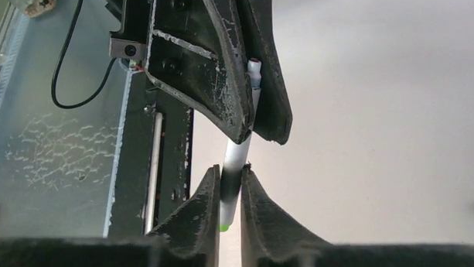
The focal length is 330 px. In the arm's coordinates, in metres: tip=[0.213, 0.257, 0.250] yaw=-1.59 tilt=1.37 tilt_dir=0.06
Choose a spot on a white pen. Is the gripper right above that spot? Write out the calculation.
White pen: pixel (236, 149)
Spot straight below the gripper: (317, 248)
Offset right in the picture ≈ 0.010 m (measured parallel to the ground, though from here the point appears left of the landing spot)
Offset up in the picture ≈ 0.003 m
Picture right, in the arm's axes = (cos(yaw), sin(yaw)) = (cos(-1.59), sin(-1.59)) = (-0.019, -1.000)
Picture up, in the arm's axes = (-sin(yaw), cos(yaw)) = (1.000, -0.019)
Move = offset right × picture right + offset up × picture up = 0.010 × (-0.019, -1.000) + 0.003 × (1.000, -0.019) = (0.003, -0.010) m
New position = tip + move = (0.213, 0.257) + (0.003, -0.010) = (0.216, 0.247) m
Length of the move = √(0.003² + (-0.010)²) = 0.010 m
Lined up (within 0.02 m)? 0.010 < 0.02, so yes
